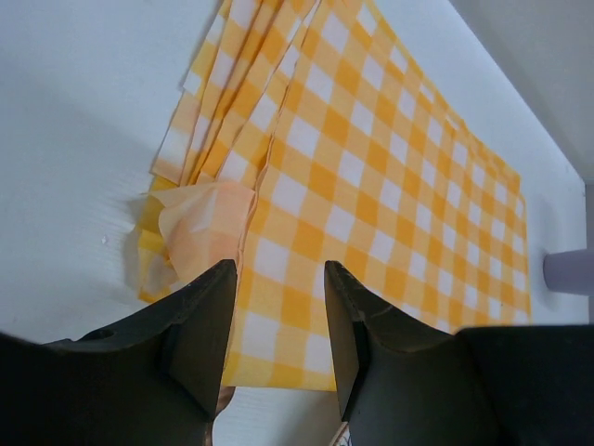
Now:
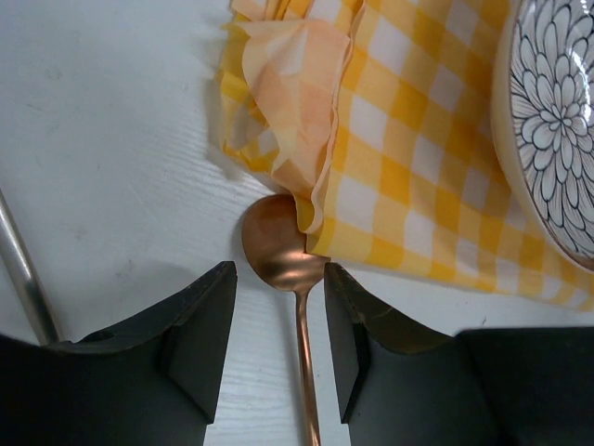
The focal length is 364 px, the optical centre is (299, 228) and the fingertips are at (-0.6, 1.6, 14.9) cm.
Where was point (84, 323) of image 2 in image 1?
out of view
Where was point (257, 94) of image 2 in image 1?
[171, 247]
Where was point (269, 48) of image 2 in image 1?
[183, 206]
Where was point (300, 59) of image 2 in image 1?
[210, 214]
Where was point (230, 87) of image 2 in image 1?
[147, 242]
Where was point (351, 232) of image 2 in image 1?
[254, 362]
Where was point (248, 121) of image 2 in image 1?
[162, 268]
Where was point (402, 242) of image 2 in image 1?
[302, 364]
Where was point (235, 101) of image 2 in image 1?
[151, 252]
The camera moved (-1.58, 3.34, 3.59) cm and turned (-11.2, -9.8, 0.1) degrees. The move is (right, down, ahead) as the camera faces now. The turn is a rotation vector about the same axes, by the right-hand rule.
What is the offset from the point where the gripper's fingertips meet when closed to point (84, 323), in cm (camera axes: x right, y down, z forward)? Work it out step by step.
Same point in image 1: out of view, so can't triangulate
Estimated depth ≈ 15.3 cm
Right of the camera = (x - centre x) · depth / focal length = (84 - 299) · 15.3 / 364 = -9.0 cm
Down from the camera = (y - centre y) · depth / focal length = (323 - 228) · 15.3 / 364 = 4.0 cm
From the fingertips = (right, down, depth) - fingertips = (-9.0, 4.0, 15.3) - (-0.6, 1.6, 14.9) = (-8.4, 2.4, 0.4) cm
Between the fingers? no
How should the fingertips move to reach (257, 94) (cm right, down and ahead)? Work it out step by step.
Same point in image 1: (171, 247)
Lens distortion: small
Without the rotation = (171, 247) rotated by (11.2, 9.8, -0.1) degrees = (237, 176)
Shift in y = 176 - 94 = 82 px
Pixels from centre = 176 - 228 = -52 px
Depth = (focal length · move down - pixels from centre · move ahead) / shift = (364 · 3.34 - (-52) · 3.59) / 82 = (1215.76 - (-186.68)) / 82 = 1402.44 / 82 = 17.1 cm
Right of the camera = (x - centre x) · depth / focal length = (257 - 299) · 17.1 / 364 = -2.0 cm
Down from the camera = (y - centre y) · depth / focal length = (94 - 228) · 17.1 / 364 = -6.3 cm
From the fingertips = (right, down, depth) - fingertips = (-2.0, -6.3, 17.1) - (-0.6, 1.6, 14.9) = (-1.4, -7.9, 2.2) cm
Between the fingers? no
